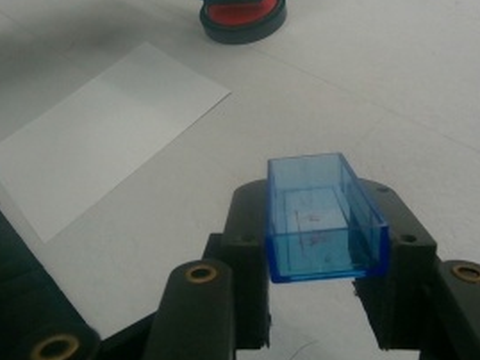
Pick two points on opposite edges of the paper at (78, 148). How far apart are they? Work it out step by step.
Actual span ~ 14.5 cm
Edges: (13, 199), (184, 67)
Span in pixels = sqrt((184 - 13)**2 + (199 - 67)**2) = 216 px
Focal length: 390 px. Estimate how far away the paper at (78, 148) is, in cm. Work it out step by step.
Distance from the camera = focal length * actual span / span in pixels = 390 * 14.5 / 216 = 26.2 cm
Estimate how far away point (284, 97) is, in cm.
25.6
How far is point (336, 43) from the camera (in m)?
0.279
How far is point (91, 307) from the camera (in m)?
0.194
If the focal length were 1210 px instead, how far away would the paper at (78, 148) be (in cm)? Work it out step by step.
Distance from the camera = focal length * actual span / span in pixels = 1210 * 14.5 / 216 = 81.2 cm
